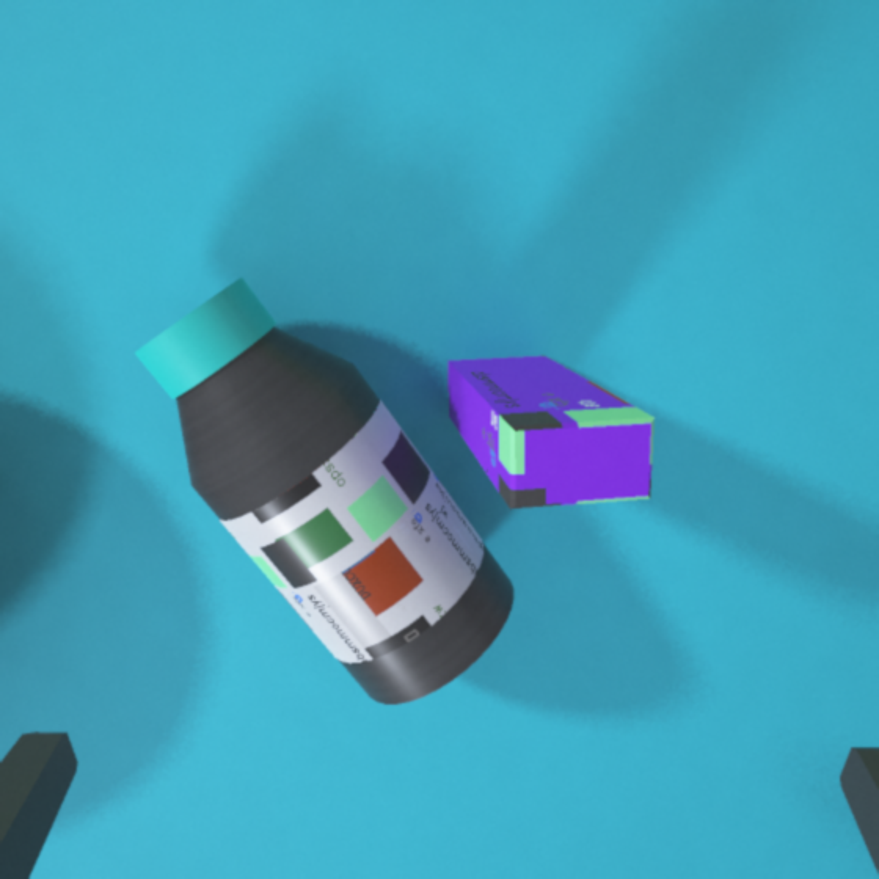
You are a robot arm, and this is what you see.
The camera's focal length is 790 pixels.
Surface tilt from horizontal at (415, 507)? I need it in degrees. 46
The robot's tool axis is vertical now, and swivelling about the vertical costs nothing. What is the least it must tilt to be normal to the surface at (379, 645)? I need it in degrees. 21
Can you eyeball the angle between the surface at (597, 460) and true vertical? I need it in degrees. 90
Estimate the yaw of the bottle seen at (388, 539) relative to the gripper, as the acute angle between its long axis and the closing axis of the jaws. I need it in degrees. 56
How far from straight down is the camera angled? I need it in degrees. 17
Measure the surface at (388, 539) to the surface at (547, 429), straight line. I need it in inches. 2
